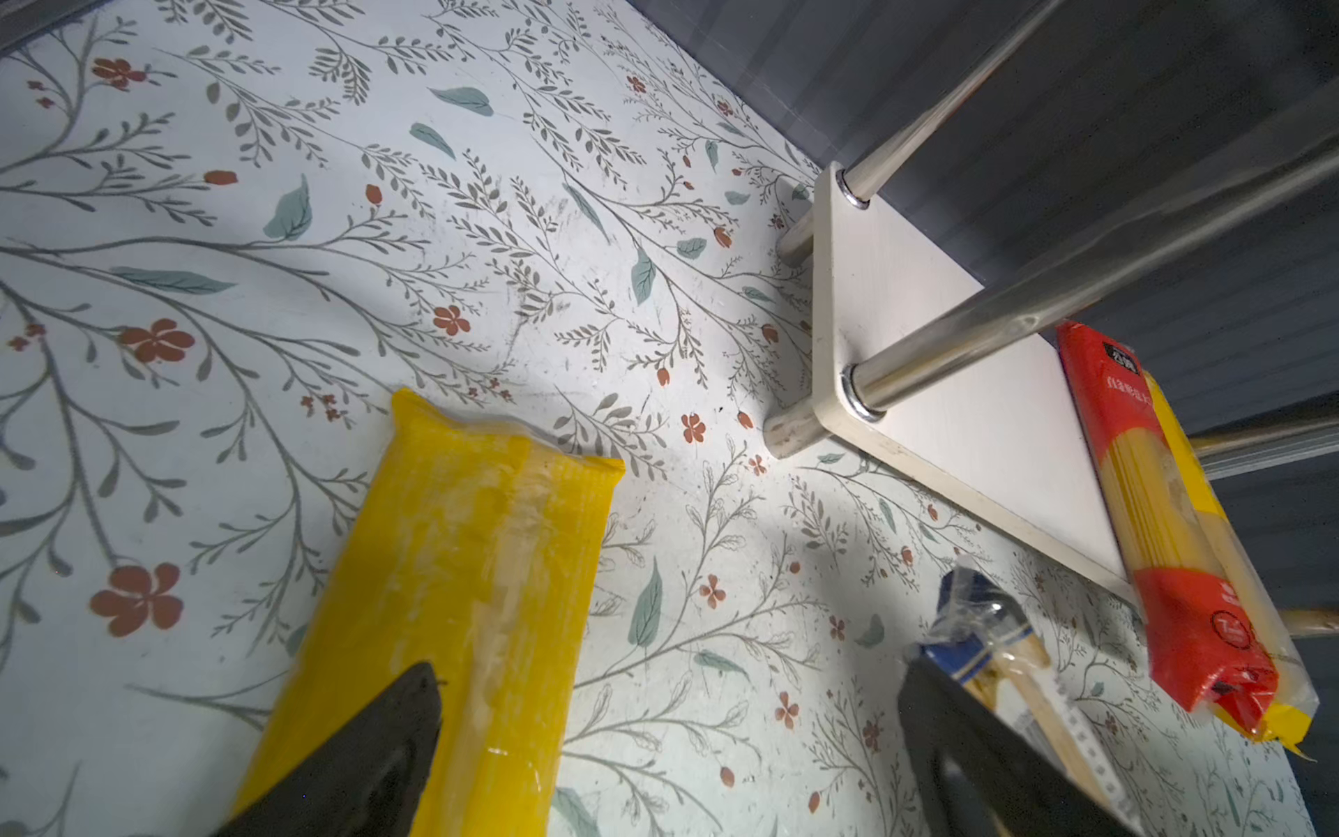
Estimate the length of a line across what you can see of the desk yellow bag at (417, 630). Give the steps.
Physical span ~ 7.8 cm
Edges: (322, 600), (572, 680)
Apparent span = sqrt((572 - 322)**2 + (680 - 600)**2) = 262 px
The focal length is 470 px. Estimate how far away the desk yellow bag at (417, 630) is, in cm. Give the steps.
Depth = focal length * physical span / apparent span = 470 * 7.8 / 262 = 14.0 cm
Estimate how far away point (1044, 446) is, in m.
0.334
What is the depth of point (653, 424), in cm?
24.3
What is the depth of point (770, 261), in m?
0.355
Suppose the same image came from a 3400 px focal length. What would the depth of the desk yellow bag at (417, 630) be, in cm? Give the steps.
Depth = focal length * physical span / apparent span = 3400 * 7.8 / 262 = 101.2 cm
